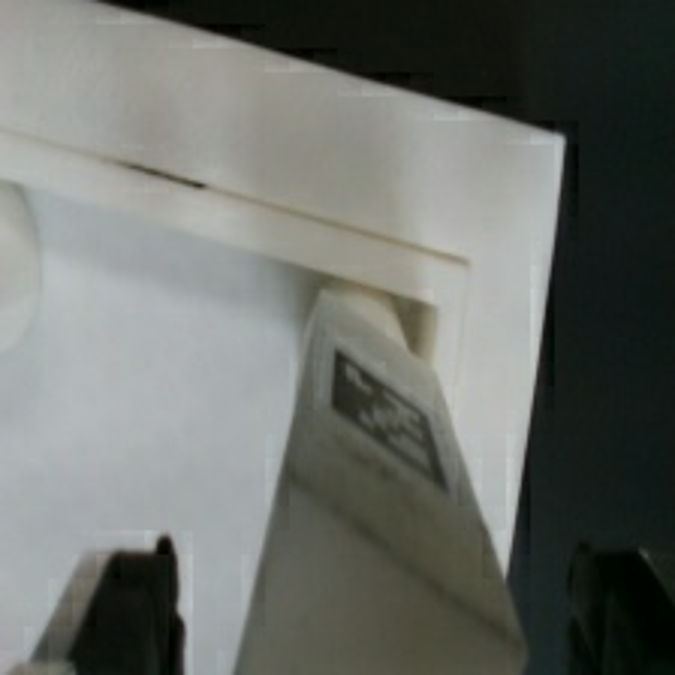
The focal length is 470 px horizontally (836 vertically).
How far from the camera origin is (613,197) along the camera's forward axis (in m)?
0.147

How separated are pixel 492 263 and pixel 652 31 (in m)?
0.069

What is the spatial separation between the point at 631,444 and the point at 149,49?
6.26 inches

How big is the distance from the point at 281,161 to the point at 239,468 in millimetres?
64

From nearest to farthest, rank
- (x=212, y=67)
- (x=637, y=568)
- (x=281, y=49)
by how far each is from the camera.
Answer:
(x=637, y=568), (x=212, y=67), (x=281, y=49)

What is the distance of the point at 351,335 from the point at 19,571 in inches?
5.03

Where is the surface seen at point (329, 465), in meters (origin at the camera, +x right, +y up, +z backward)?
(-0.002, -0.010, -0.066)

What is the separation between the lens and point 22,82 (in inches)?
4.53

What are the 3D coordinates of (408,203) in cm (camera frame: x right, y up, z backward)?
(1.7, 1.8, -11.9)

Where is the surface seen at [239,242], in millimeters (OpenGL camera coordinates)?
(-26, 13, -120)

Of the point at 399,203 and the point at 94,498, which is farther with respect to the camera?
the point at 94,498

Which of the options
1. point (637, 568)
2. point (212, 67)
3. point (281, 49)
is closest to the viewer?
point (637, 568)

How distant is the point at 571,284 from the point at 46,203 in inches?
6.34

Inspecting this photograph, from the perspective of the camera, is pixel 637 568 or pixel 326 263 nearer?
pixel 637 568

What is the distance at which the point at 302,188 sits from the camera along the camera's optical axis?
11.8cm

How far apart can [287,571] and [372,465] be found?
1.8 centimetres

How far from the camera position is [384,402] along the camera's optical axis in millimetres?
92

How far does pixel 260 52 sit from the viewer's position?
114 mm

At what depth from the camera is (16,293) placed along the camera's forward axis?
14.1 centimetres

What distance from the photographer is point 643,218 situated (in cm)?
14.8

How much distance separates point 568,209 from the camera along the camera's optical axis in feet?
0.483

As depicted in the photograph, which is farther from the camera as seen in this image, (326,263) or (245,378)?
(245,378)

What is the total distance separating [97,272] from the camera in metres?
0.146
